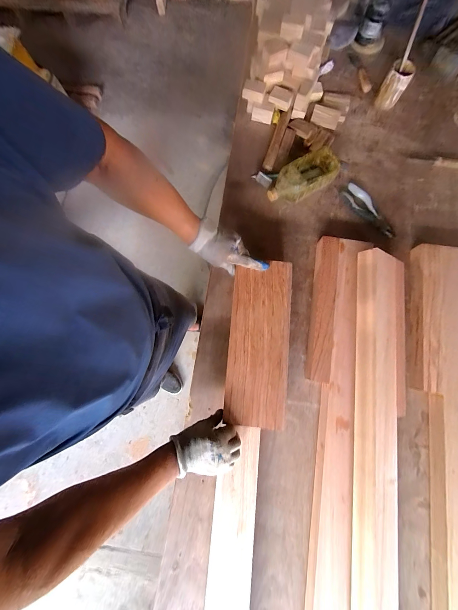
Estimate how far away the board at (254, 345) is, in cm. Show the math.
Edge pixels: (271, 261), (263, 430)
Physical size ≈ 38.6 cm
Size in pixels = √((271 - 263)² + (430 - 261)²) = 169 px
Focal length ≈ 230 px
Depth = focal length × physical size / size in pixels = 230 × 38.6 / 169 = 52.5 cm
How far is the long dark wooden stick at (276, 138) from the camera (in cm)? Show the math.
Edge pixels: (290, 105), (267, 171)
Physical size ≈ 21.2 cm
Size in pixels = √((290 - 267)² + (171 - 105)²) = 70 px
Depth = focal length × physical size / size in pixels = 230 × 21.2 / 70 = 69.7 cm
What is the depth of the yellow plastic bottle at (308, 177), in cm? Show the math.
Edge pixels: (267, 196), (338, 158)
Physical size ≈ 23.4 cm
Size in pixels = √((338 - 267)² + (196 - 158)²) = 81 px
Depth = focal length × physical size / size in pixels = 230 × 23.4 / 81 = 66.4 cm
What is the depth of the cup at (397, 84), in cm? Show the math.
Edge pixels: (410, 60), (378, 109)
Physical size ≈ 17.8 cm
Size in pixels = √((410 - 378)² + (109 - 60)²) = 59 px
Depth = focal length × physical size / size in pixels = 230 × 17.8 / 59 = 69.4 cm
